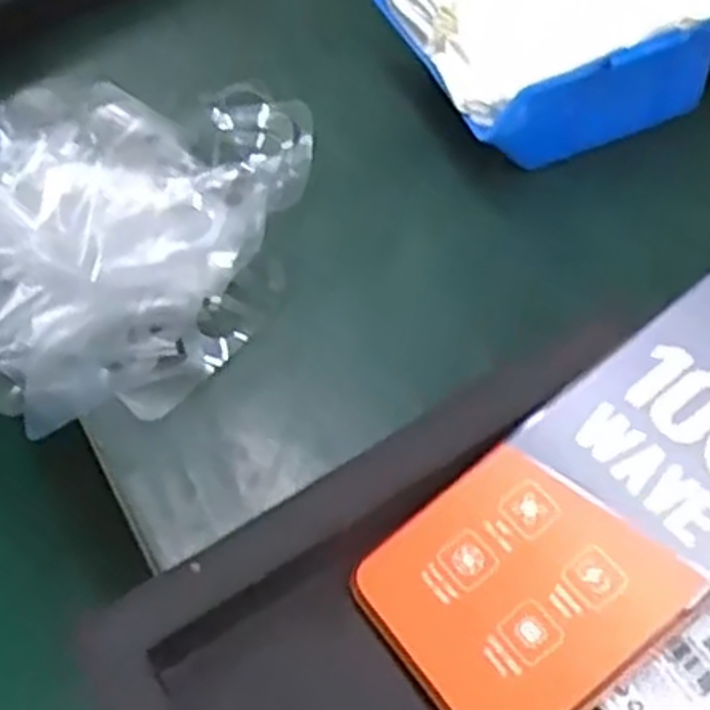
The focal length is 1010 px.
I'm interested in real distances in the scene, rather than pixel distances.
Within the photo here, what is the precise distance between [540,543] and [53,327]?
0.720 ft

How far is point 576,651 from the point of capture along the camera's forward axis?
31.2 centimetres

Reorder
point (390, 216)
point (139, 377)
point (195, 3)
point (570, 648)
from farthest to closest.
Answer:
point (195, 3), point (390, 216), point (139, 377), point (570, 648)

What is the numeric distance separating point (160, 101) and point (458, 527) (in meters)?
0.391

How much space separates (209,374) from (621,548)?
19.0 cm

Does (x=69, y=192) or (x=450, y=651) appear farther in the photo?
(x=69, y=192)

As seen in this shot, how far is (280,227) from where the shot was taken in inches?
18.07

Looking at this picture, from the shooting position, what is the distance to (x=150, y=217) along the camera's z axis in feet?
1.522

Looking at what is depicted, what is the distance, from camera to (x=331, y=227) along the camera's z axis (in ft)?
1.526

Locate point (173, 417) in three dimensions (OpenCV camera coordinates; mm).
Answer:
(-78, 27, 433)

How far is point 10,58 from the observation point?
0.525m

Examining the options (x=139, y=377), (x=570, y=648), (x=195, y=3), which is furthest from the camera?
(x=195, y=3)

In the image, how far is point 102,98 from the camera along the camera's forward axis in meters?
0.505

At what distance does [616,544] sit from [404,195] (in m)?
0.214

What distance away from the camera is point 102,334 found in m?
0.422

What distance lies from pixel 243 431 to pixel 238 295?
60 mm

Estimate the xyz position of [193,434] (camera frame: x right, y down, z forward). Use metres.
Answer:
(-0.069, 0.034, 0.435)

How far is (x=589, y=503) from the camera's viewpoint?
1.085ft

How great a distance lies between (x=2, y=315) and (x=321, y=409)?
14.8 cm

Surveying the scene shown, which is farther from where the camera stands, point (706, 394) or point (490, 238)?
point (490, 238)

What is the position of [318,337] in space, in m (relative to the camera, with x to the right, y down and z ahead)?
(-0.017, -0.008, 0.455)

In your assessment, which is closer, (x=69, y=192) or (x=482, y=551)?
(x=482, y=551)

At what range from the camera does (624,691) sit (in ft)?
1.056
